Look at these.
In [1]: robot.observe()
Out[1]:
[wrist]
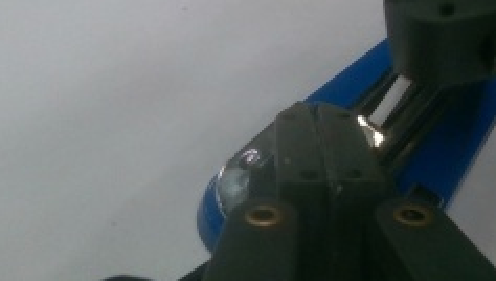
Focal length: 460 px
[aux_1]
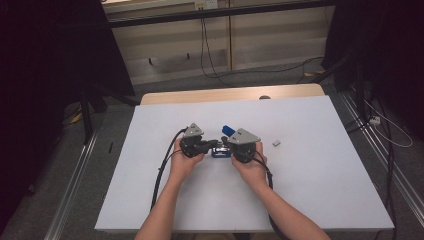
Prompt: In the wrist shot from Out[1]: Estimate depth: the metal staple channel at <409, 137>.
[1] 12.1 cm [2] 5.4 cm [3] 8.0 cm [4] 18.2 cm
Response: [1]

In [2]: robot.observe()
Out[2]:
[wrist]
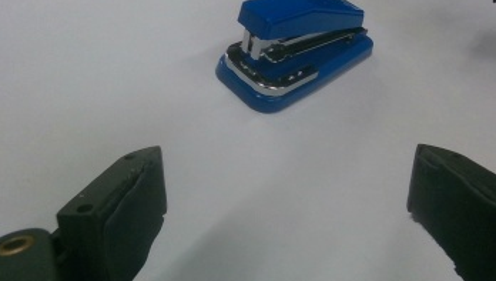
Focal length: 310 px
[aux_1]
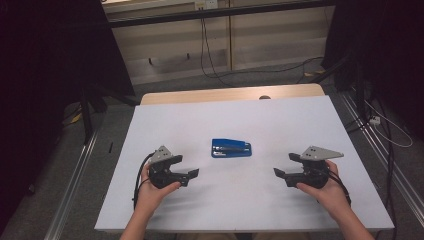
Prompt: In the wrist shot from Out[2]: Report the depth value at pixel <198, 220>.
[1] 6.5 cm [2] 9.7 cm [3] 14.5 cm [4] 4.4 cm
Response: [3]

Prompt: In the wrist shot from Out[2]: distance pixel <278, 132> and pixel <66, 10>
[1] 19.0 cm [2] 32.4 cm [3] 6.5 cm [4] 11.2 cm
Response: [1]

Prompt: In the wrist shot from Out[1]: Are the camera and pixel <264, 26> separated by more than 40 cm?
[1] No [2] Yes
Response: [1]

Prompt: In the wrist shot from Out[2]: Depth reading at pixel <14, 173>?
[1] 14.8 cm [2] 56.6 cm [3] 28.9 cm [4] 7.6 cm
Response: [1]

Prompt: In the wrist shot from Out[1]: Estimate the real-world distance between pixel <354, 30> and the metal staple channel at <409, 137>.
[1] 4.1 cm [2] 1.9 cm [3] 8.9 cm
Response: [3]

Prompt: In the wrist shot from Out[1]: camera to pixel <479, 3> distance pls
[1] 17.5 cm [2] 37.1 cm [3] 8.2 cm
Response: [3]

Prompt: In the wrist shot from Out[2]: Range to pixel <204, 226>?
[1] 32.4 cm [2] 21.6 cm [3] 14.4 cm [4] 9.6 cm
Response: [3]

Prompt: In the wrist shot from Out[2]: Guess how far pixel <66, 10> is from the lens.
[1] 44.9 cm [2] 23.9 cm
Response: [2]

